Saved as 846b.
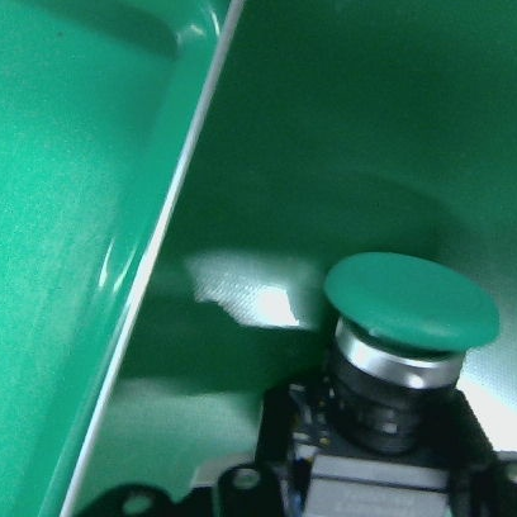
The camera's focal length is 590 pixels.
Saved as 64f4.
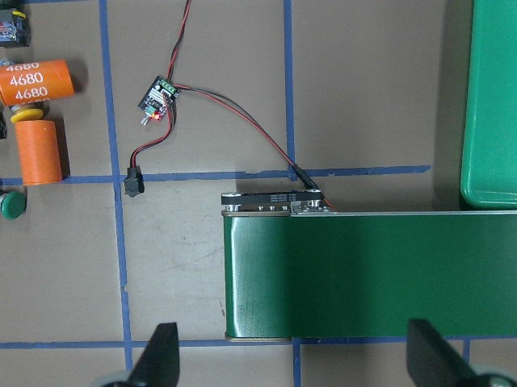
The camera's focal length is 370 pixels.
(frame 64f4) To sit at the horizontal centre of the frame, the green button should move right.
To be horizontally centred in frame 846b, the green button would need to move left.
